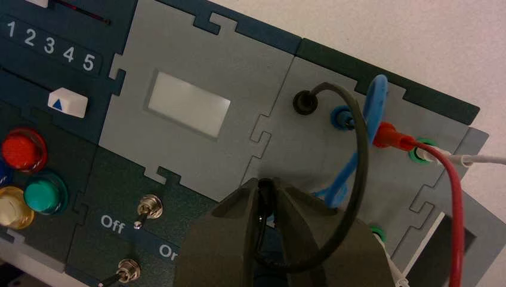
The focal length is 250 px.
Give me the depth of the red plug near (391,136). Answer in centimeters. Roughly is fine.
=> about 13cm
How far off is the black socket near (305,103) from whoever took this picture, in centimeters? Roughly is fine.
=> about 14cm
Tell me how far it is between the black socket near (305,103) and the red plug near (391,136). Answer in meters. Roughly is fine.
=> about 0.05m
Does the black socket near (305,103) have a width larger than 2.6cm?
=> no
